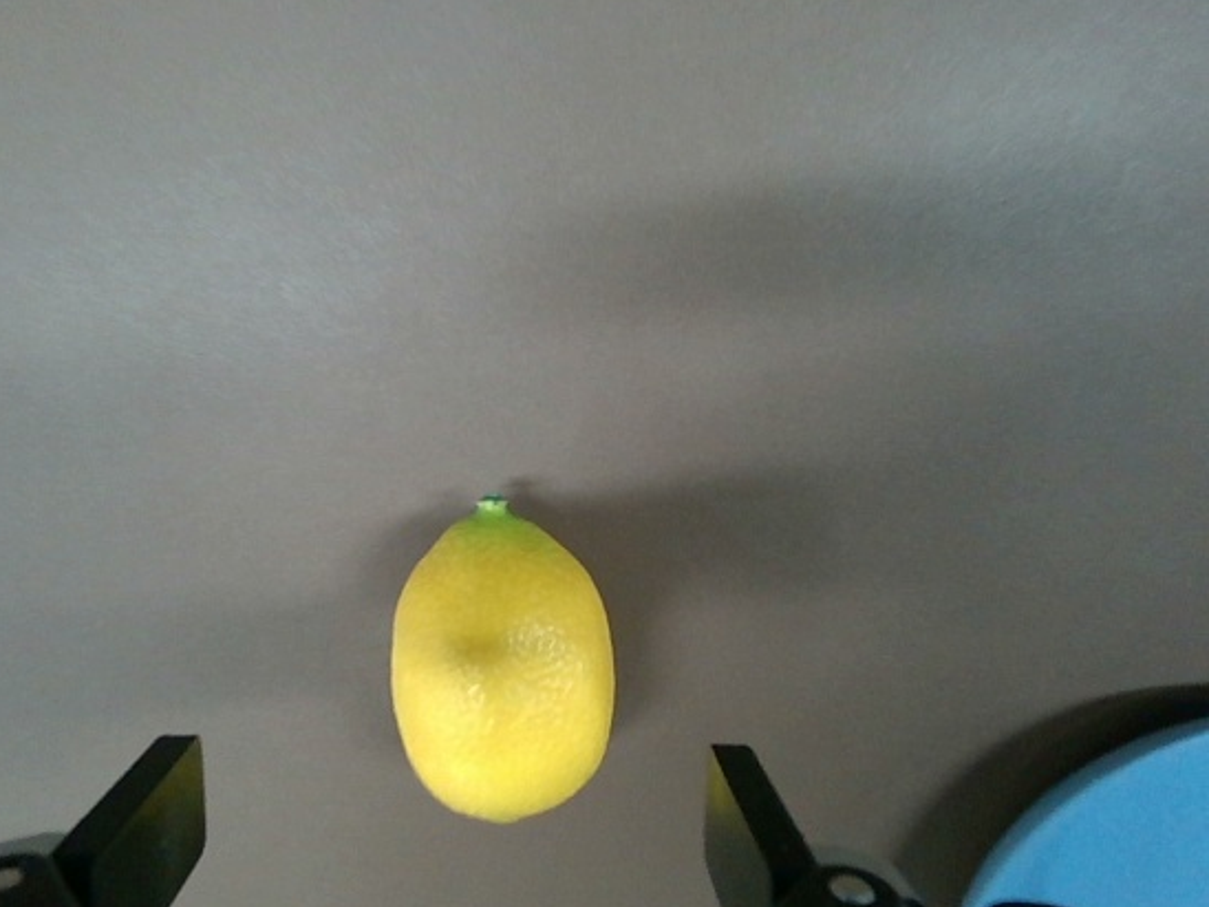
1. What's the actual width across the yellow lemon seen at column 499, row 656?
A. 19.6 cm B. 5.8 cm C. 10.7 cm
B
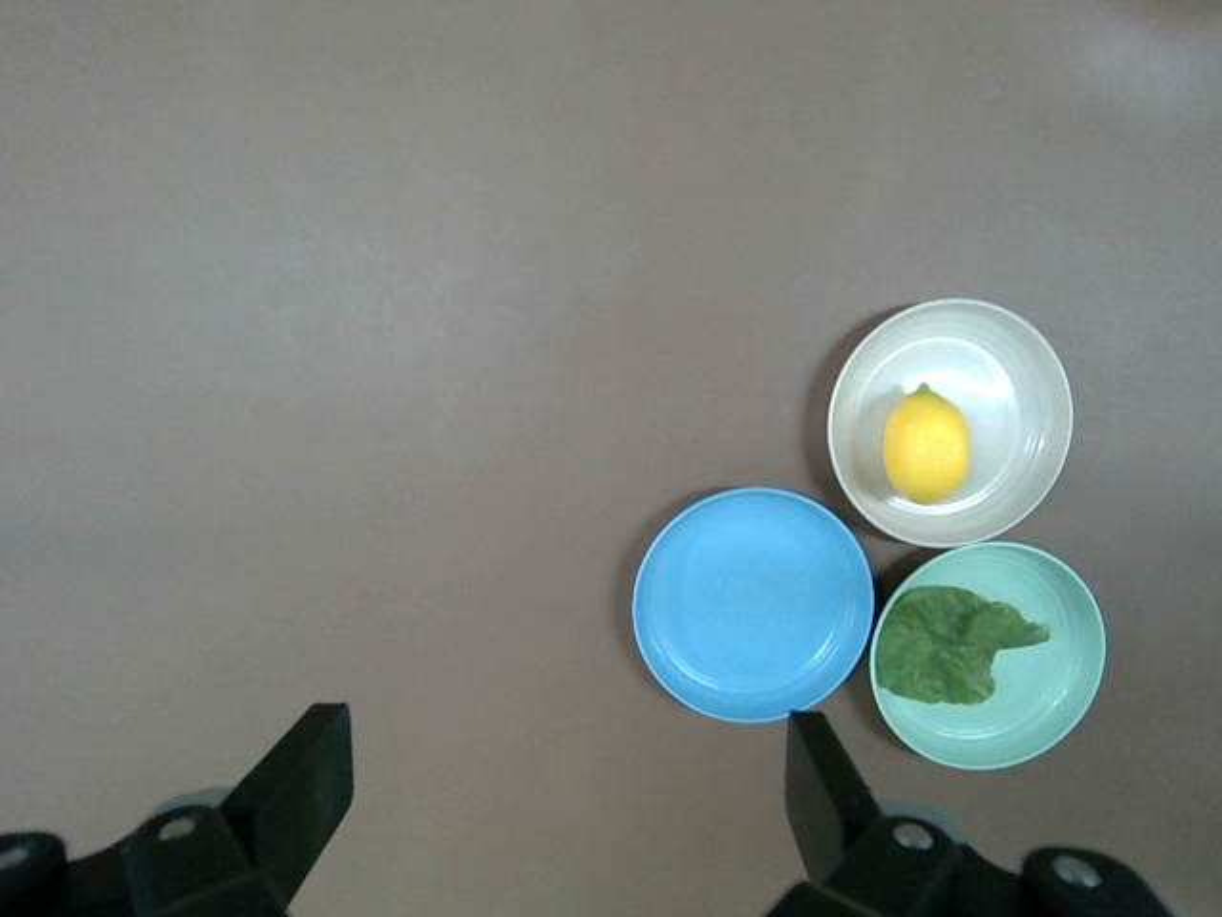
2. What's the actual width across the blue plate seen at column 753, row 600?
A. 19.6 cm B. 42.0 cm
A
